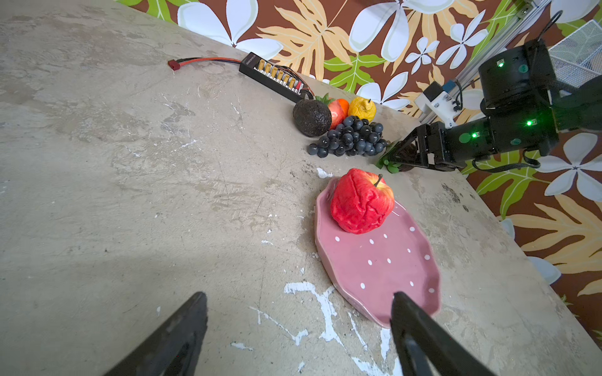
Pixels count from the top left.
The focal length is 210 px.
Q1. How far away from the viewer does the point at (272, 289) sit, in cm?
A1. Somewhere near 20.6 centimeters.

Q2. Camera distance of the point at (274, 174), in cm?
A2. Its depth is about 29.5 centimeters.

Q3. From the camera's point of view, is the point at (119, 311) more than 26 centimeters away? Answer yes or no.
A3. No

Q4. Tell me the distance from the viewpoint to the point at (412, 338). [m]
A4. Estimated at 0.080 meters.

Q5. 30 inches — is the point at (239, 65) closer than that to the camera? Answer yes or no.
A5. Yes

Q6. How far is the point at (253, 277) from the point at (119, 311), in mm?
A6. 99 millimeters

